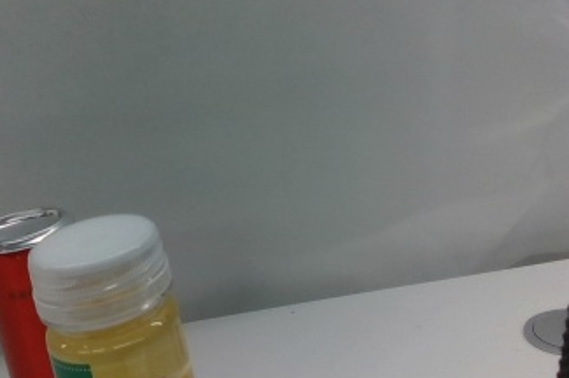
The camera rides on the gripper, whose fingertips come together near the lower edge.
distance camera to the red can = 44.0 centimeters
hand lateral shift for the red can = Left 11.3 centimeters
